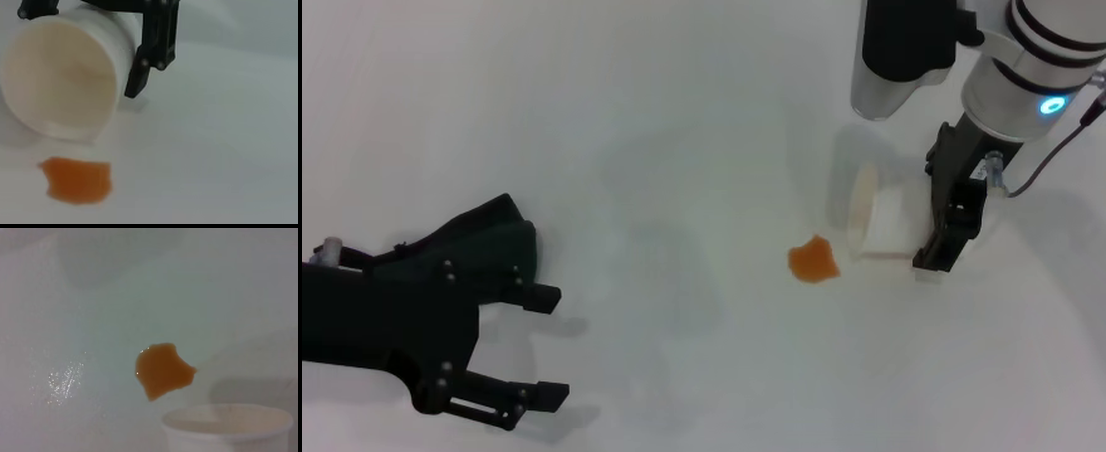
**Please estimate how far the stain at x=77, y=180 lies from the cup at x=61, y=75.
a) 1.8 centimeters b) 3.3 centimeters c) 11.3 centimeters d) 6.2 centimeters**
d

**How far does the camera sit from the stain at x=77, y=180?
a) 57.3 centimeters b) 37.8 centimeters**
b

**Report the depth value at the cup at x=61, y=75.
a) 78.1 centimeters b) 153.2 centimeters c) 39.8 centimeters d) 20.3 centimeters**
c

**How far does the surface at x=105, y=91 lie from the point of view of this shot?
a) 54.9 centimeters b) 77.6 centimeters c) 109.6 centimeters d) 38.9 centimeters**
d

